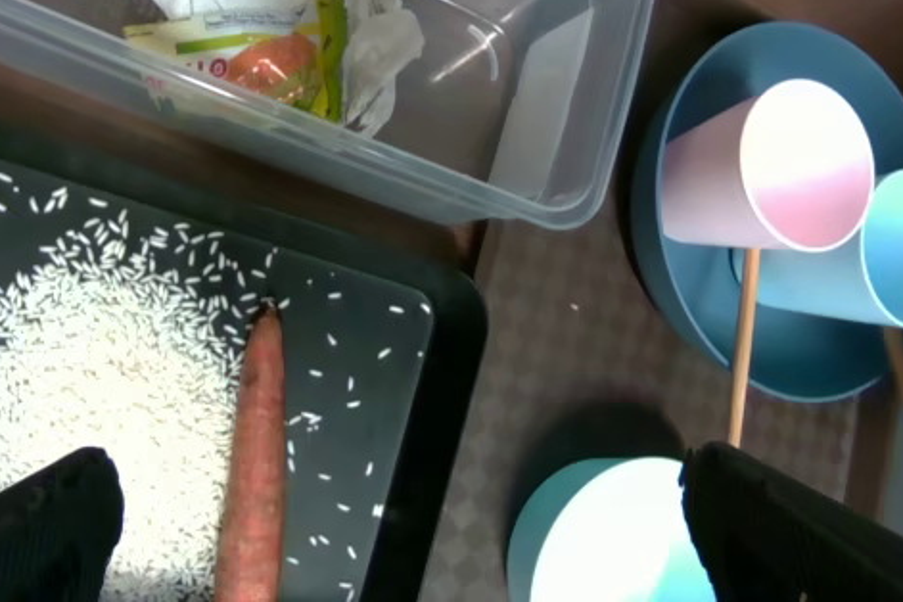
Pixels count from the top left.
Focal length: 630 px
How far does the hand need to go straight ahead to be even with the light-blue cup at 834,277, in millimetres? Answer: Estimated 196 millimetres.
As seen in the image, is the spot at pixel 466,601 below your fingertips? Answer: Yes.
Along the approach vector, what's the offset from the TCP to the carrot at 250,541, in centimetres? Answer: Looks like 10.4 centimetres.
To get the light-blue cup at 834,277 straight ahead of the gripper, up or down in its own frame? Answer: You'd move down.
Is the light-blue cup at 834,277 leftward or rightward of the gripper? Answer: Right!
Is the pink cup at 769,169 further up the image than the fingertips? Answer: Yes.
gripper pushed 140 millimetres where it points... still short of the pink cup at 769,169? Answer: Yes
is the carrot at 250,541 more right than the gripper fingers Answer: No
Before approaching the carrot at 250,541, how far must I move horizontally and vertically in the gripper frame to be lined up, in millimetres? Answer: In gripper coordinates, pointing the fingers straight at the carrot at 250,541 calls for a shift of 59 millimetres to the left and 141 millimetres down.
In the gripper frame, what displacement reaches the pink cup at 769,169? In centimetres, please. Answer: The gripper should go 18.3 centimetres to the right, 2.3 centimetres down and 22.2 centimetres forward.
